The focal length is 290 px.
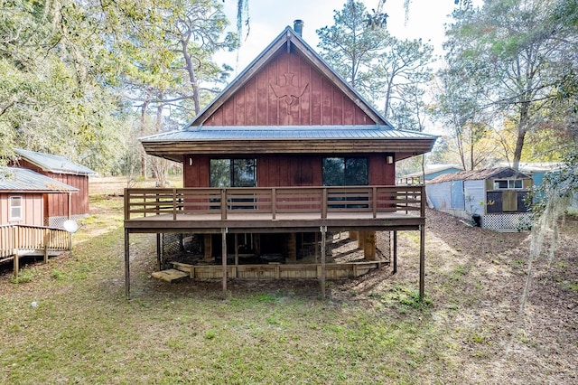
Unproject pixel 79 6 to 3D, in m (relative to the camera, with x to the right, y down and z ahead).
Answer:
(-3.67, -3.25, 5.08)

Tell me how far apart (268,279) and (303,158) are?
426 centimetres

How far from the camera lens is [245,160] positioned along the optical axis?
10133mm

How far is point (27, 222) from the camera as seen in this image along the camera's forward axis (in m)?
13.8

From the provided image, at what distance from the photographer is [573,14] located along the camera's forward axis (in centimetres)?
822

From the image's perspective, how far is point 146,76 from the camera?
7105 millimetres

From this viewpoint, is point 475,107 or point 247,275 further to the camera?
point 475,107

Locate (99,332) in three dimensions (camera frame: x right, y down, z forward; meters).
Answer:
(-4.22, 3.11, 6.48)

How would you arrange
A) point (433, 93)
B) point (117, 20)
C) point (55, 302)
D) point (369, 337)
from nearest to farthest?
1. point (117, 20)
2. point (369, 337)
3. point (55, 302)
4. point (433, 93)

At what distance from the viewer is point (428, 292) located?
343 inches

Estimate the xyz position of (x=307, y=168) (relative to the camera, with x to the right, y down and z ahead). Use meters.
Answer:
(0.65, -0.84, 10.20)

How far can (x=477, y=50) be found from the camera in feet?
49.9

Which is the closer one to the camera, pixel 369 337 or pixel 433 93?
pixel 369 337

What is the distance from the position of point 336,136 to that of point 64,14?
6.97 m

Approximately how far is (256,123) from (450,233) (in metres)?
12.0

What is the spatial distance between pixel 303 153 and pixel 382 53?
18731 mm

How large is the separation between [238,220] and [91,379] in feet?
14.2

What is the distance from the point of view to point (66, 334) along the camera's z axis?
21.1ft

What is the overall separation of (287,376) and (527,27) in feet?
54.1

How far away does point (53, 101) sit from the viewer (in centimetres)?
922

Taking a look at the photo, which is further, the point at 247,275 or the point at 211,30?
the point at 211,30

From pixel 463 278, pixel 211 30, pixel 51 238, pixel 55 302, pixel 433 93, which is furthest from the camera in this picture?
pixel 433 93

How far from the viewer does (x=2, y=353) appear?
5.87 metres
